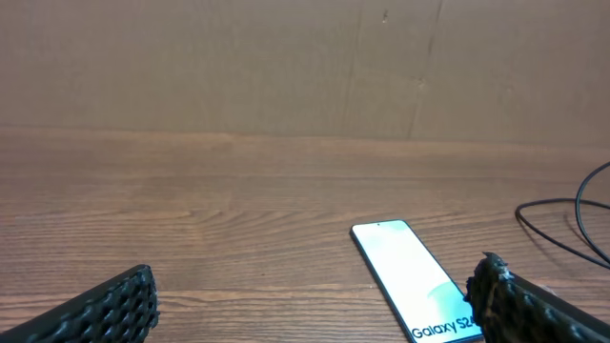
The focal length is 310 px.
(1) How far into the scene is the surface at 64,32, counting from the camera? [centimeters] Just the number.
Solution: 50.4
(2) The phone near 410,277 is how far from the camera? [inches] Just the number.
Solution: 12.2
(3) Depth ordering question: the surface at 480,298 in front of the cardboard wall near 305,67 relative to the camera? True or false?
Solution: True
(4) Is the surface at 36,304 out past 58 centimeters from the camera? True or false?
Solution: False
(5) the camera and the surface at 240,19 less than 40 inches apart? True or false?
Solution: True
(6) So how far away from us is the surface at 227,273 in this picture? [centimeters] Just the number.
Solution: 30.8
